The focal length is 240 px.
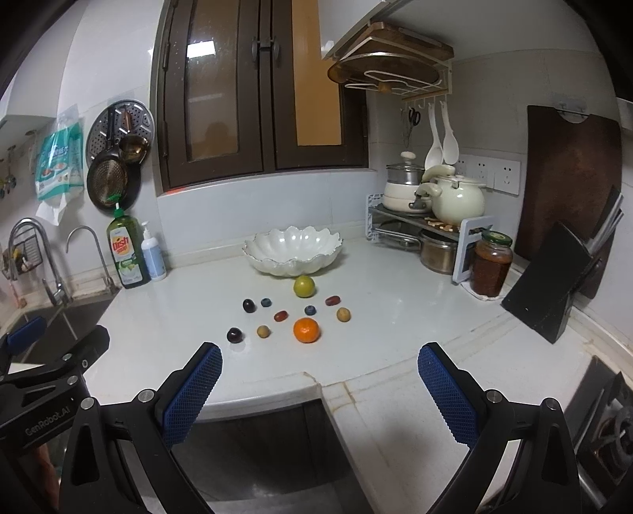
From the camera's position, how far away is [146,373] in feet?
1.07

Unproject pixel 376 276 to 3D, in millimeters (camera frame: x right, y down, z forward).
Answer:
(147, 12, 624)

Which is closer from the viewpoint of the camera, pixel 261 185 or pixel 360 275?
pixel 360 275

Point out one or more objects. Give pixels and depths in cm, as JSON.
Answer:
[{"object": "empty white scalloped bowl", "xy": [293, 249], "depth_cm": 78.5}, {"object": "green fruit", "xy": [304, 286], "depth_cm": 52.9}, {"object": "pot rack", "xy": [467, 250], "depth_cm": 51.4}]

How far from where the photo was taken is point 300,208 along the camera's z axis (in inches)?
32.04

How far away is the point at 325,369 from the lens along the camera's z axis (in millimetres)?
355

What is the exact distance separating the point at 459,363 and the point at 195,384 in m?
0.39

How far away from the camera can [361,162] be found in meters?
0.87

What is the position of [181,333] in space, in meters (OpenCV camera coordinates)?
(-0.284, 0.126, 0.432)

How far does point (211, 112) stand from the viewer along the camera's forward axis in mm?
645

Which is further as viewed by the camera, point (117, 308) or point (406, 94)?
point (406, 94)

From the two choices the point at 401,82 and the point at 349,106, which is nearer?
the point at 401,82

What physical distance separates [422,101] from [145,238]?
3.139 feet

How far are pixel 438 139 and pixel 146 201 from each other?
36.55 inches

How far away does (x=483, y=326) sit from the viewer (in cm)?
40.8

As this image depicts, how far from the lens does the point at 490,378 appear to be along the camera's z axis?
292 mm

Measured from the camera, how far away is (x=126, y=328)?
43.2cm

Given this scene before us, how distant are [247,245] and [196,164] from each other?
0.35 metres
